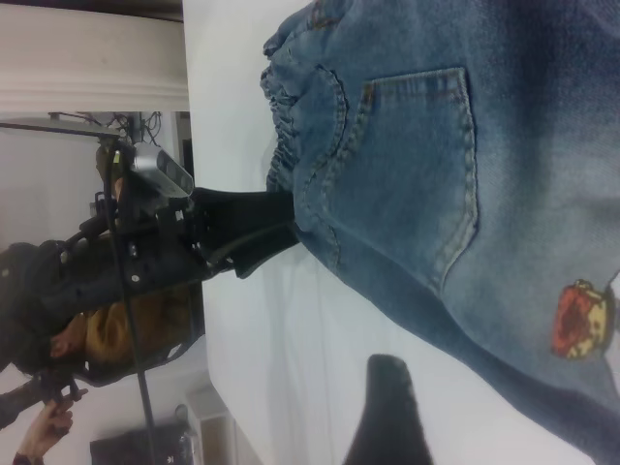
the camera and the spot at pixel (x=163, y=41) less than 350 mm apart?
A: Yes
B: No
B
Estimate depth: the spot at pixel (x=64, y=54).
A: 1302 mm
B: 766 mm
B
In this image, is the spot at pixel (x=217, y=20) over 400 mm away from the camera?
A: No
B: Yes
B
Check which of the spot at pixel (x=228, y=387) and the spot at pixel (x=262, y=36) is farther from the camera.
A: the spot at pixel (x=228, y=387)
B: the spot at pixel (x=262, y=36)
A
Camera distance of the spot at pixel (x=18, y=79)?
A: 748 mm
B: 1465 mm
A
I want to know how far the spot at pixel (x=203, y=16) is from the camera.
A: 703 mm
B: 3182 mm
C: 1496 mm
A
